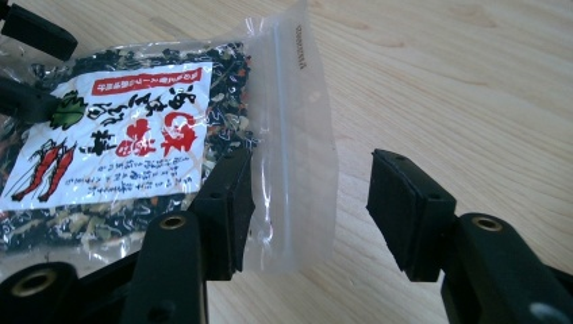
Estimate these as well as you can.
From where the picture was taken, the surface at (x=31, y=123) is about 7.5 inches away.
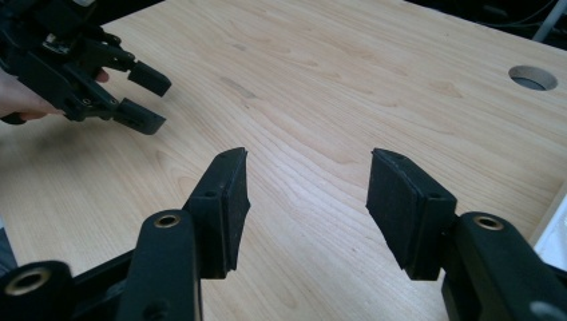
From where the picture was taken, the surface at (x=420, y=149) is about 11.0 inches away.
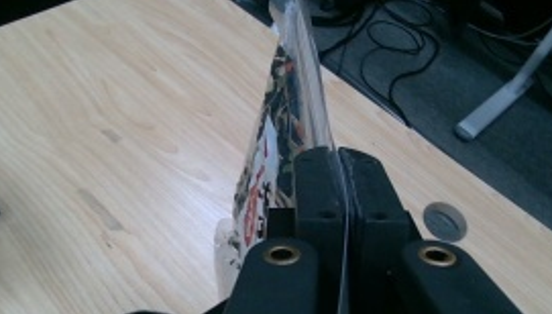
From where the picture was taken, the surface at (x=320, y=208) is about 3.3 inches away.
